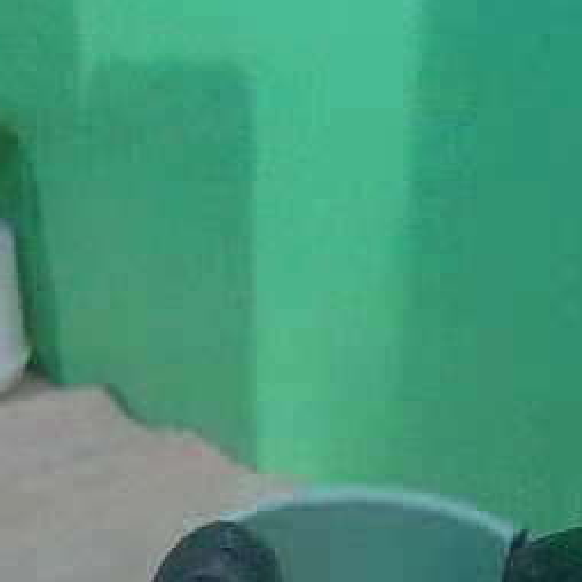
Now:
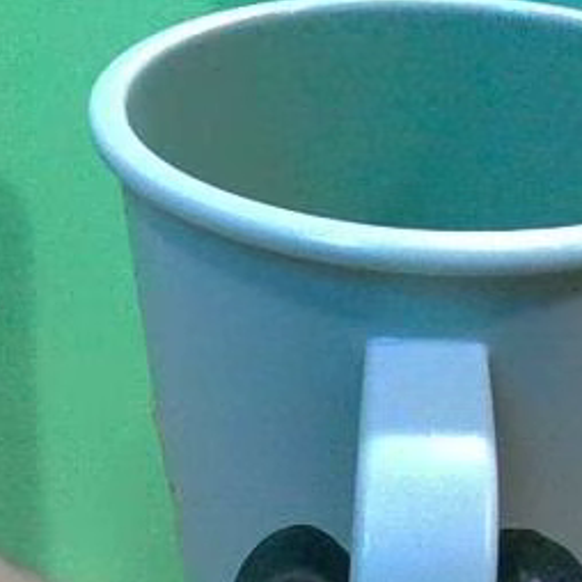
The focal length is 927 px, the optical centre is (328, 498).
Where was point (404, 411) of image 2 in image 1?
moved
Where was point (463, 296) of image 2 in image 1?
moved
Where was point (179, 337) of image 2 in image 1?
moved
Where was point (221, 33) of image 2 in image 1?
moved
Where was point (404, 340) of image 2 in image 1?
moved
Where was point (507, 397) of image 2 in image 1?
moved
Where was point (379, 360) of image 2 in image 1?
moved
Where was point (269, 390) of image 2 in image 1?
moved
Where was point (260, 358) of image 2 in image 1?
moved
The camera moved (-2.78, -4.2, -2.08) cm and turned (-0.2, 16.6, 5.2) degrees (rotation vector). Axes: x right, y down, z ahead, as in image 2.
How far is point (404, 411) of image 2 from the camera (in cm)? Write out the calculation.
Same point in image 1: it moved, so can't triangulate
Depth ≈ 8.2 cm
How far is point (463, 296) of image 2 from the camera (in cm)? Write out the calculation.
Same point in image 1: it moved, so can't triangulate
Depth ≈ 8.5 cm
